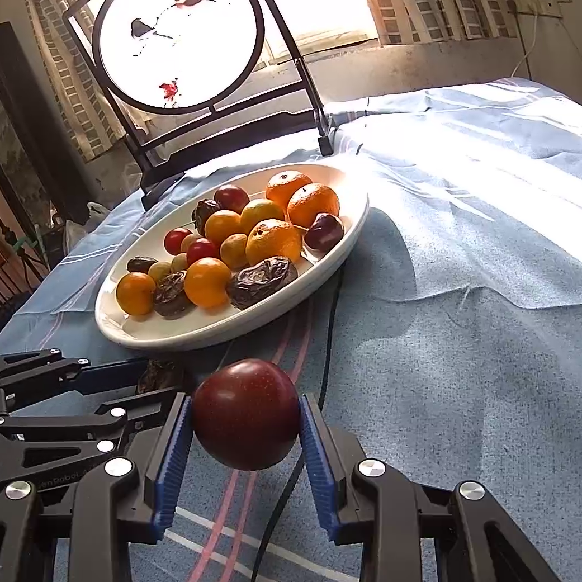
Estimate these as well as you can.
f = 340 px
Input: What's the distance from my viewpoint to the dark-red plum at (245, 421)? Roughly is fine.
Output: 11cm
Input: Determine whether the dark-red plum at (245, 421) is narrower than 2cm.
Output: no
